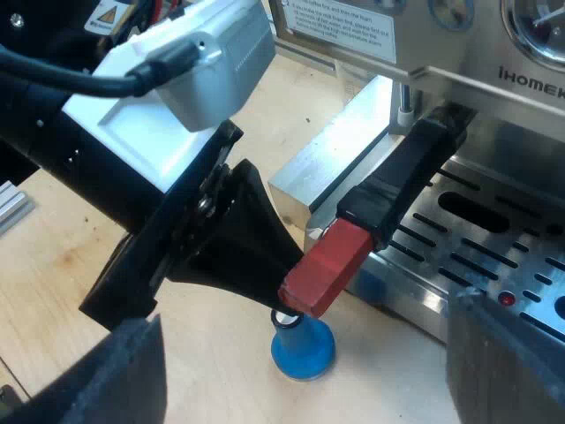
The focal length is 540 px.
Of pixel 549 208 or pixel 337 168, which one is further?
pixel 337 168

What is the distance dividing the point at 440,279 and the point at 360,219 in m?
0.154

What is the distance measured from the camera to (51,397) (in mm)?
76

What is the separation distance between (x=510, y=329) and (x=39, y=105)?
0.188m

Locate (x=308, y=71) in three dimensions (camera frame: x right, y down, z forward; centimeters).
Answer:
(2.2, -17.8, 64.3)

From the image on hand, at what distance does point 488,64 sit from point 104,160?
16.0 cm

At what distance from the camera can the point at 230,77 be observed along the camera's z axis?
189 mm

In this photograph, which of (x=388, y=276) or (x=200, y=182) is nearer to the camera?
(x=200, y=182)

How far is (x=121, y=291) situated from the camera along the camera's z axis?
0.188m

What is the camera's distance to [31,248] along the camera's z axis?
56.3 cm

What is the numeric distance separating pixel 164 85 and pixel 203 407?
310 mm

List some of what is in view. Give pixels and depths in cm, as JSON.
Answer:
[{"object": "espresso machine", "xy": [521, 80], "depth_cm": 21.7}, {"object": "drip tray", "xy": [494, 238], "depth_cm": 39.8}, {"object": "wooden table", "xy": [71, 256], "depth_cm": 54.6}, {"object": "blue tamper", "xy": [303, 346], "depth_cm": 40.1}]

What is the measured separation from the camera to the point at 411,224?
419 millimetres

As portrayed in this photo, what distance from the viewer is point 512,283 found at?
1.231ft

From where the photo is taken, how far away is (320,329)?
42.7 cm

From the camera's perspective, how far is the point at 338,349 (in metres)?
0.431

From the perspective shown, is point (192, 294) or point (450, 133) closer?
point (450, 133)

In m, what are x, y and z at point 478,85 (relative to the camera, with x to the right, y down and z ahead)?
(0.080, -0.059, 0.233)
